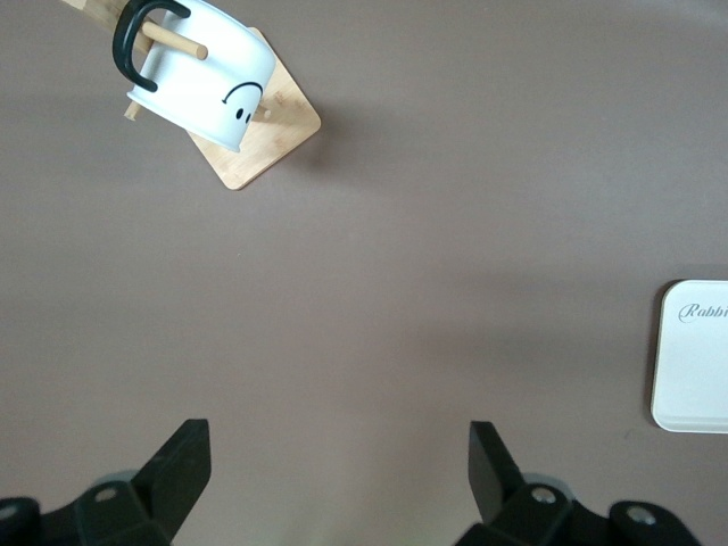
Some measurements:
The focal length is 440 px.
[INFO] forward distance from the gripper tips along the gripper's axis to the cup at (211, 97): 6.7 inches.
[INFO] the black handle at (122, 56) alignment move from the tool axis: 6.1 inches left; 7.8 inches up.
[INFO] the cup at (211, 97) sideways correction: 4.1 inches left.
[INFO] up/down move to align with the cup at (211, 97) (tool frame): 7.0 inches up.
[INFO] remaining end effector advance to the black handle at (122, 56): 5.8 inches.
